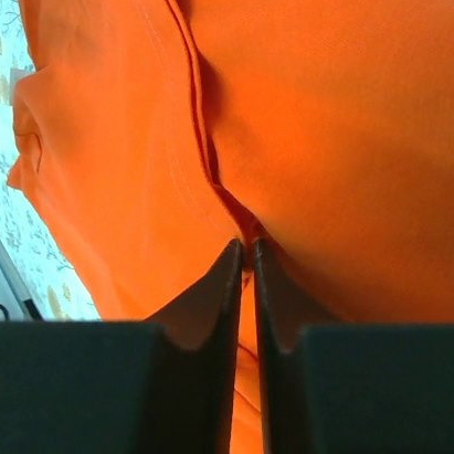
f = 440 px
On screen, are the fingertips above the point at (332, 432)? yes
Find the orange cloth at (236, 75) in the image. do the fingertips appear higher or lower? lower
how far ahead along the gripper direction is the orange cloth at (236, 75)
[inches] 1.5
